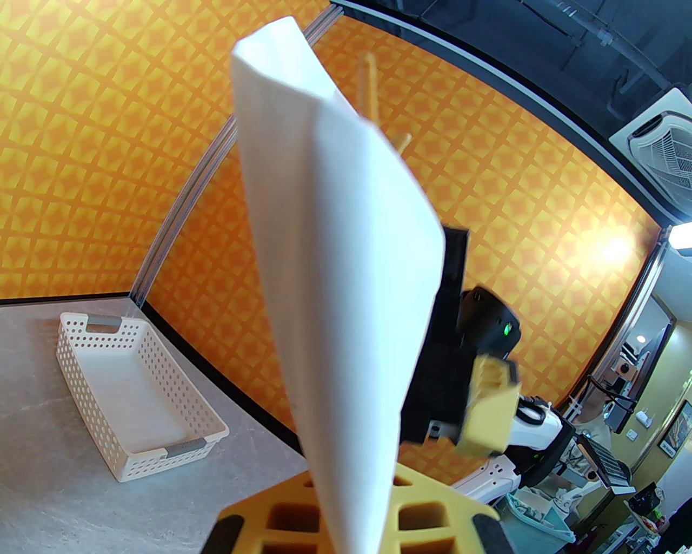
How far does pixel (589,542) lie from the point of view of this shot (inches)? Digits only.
76.0
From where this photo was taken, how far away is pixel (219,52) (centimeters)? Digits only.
58.8
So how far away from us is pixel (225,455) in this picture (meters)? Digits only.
0.569
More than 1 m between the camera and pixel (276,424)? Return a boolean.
False
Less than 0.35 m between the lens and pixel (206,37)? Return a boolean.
False
